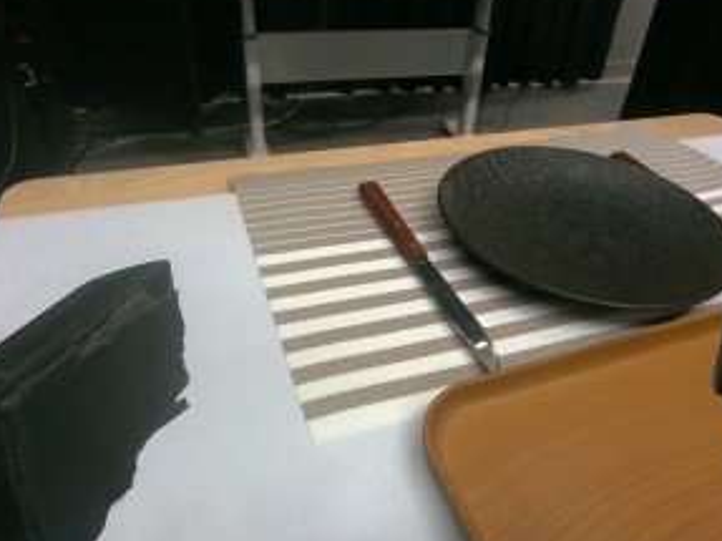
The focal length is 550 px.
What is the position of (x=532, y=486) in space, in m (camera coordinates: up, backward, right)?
(-0.093, -0.231, 0.074)

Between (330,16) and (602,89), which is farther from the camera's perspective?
(602,89)

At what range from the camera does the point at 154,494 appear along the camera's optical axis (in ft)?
0.757

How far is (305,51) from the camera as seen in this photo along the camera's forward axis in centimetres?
172.3

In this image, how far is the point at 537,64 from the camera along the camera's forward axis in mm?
2343

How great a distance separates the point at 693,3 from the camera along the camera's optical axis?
1.289 metres

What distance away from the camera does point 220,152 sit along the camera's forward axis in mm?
1944

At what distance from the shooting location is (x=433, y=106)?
2.296 metres

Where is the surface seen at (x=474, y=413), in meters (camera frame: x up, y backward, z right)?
(-0.069, -0.261, 0.055)

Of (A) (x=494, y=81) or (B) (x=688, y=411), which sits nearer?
(B) (x=688, y=411)

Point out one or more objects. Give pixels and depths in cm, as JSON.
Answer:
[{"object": "dark round plate", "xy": [587, 222], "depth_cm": 39.5}, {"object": "knife", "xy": [426, 270], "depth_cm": 34.7}, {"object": "empty wooden tray", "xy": [622, 466], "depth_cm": 24.0}]

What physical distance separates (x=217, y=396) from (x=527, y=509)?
15.2cm

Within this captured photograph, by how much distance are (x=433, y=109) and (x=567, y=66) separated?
0.679 meters

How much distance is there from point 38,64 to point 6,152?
53.9 cm

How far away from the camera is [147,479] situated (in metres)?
0.236

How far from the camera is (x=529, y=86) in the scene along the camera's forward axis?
96.94 inches

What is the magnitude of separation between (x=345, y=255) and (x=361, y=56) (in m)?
1.562

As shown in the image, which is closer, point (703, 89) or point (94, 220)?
point (94, 220)
